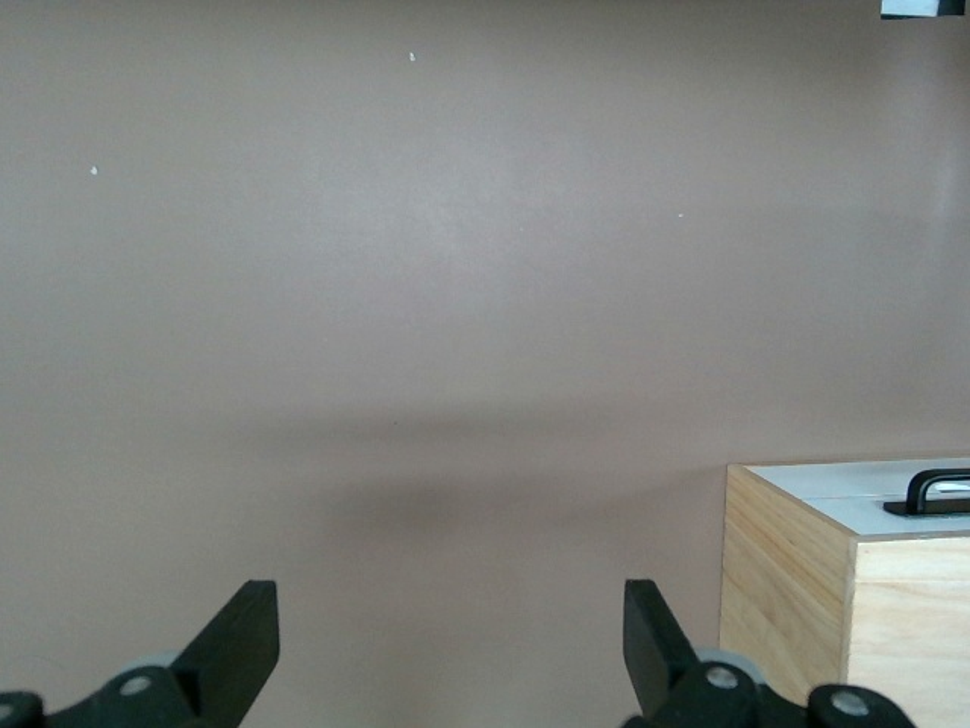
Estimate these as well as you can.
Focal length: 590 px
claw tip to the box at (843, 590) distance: 41.8cm.
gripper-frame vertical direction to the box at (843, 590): Down.
